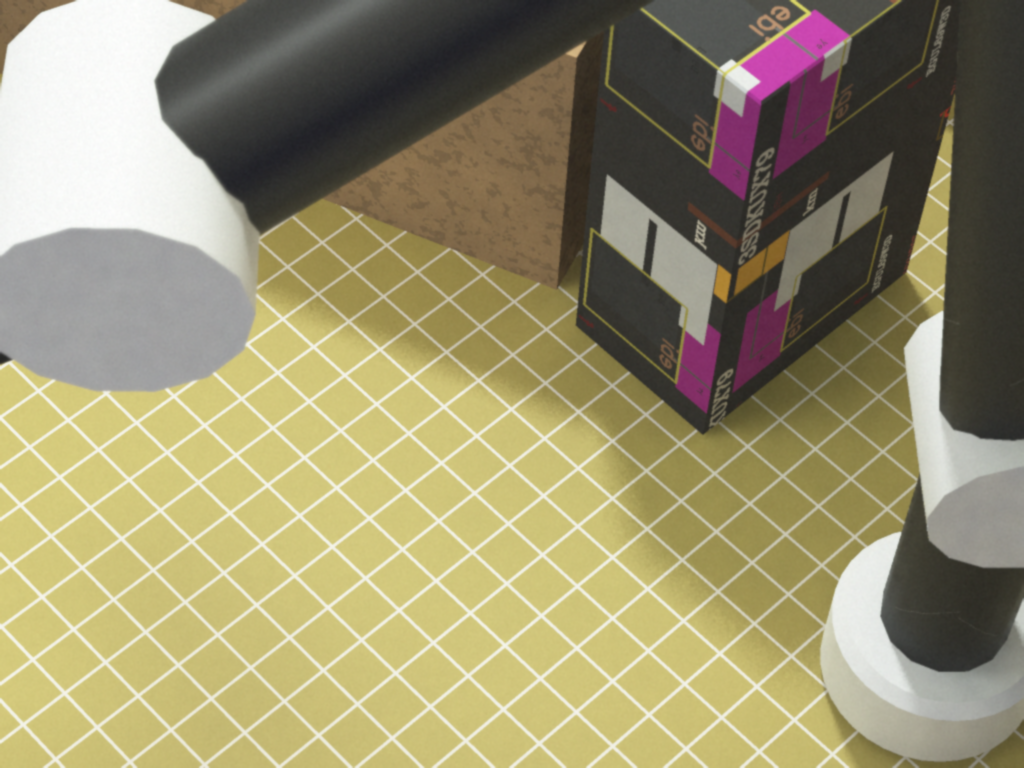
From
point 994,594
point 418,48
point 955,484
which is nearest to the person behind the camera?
point 418,48

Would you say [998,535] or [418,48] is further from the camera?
[998,535]

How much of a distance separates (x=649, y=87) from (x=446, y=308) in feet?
0.51

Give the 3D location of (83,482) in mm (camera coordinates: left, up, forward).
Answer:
(142, -33, 841)

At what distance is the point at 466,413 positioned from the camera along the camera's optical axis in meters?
0.86

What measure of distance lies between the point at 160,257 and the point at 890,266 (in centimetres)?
47.0

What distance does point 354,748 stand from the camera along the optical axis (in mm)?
788

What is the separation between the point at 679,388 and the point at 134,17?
15.72 inches

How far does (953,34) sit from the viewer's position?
793 millimetres

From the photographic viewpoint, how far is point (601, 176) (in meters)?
0.81

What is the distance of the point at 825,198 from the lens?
803 millimetres

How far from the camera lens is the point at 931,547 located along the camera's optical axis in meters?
0.73

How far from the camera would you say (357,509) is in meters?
0.84

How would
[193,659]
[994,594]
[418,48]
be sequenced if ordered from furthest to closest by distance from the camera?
[193,659] → [994,594] → [418,48]

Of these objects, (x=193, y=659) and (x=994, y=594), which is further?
(x=193, y=659)

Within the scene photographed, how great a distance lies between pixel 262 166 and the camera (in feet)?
1.55

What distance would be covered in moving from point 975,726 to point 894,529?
0.09m

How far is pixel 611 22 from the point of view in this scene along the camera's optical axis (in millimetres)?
481

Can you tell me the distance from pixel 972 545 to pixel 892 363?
0.633 feet

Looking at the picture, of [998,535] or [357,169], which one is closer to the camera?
[357,169]

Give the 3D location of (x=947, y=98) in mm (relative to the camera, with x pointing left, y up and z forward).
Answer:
(-141, 92, 824)

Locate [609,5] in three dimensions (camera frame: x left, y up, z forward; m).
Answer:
(-0.018, 0.070, 0.474)

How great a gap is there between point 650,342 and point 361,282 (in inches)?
4.33
